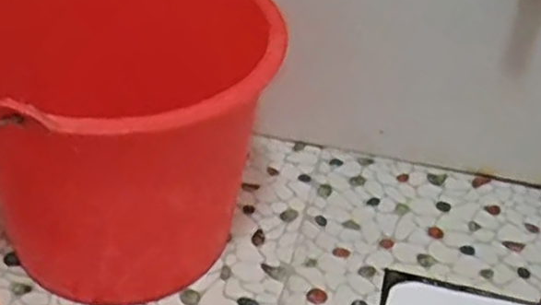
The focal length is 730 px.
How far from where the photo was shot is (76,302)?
710mm

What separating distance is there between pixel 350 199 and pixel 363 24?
0.202 meters

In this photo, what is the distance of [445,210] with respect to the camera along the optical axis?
855 mm

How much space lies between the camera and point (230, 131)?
64.1 cm

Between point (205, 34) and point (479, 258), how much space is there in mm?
384

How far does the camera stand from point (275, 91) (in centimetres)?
89.0

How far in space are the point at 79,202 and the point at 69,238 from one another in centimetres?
5.1

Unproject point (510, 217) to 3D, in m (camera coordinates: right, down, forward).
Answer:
(0.277, 0.074, 0.858)

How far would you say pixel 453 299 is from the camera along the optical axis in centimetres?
76.2

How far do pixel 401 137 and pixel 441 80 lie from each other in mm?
93

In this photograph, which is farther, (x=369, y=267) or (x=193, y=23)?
(x=369, y=267)

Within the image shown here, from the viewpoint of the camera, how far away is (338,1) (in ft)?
2.637

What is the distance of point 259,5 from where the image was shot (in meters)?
0.691

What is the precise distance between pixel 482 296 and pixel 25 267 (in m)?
0.466

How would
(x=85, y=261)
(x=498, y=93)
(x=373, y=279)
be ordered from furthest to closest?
1. (x=498, y=93)
2. (x=373, y=279)
3. (x=85, y=261)

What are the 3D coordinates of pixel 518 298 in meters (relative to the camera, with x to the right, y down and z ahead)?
(0.256, 0.150, 0.770)

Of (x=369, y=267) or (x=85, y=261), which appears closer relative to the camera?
(x=85, y=261)

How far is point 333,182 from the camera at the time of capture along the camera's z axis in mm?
878

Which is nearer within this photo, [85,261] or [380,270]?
[85,261]

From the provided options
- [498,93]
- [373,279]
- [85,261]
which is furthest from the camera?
[498,93]

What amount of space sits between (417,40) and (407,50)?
1.8 centimetres

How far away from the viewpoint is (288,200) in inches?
33.52

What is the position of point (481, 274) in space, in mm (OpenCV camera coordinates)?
(223, 129, 789)
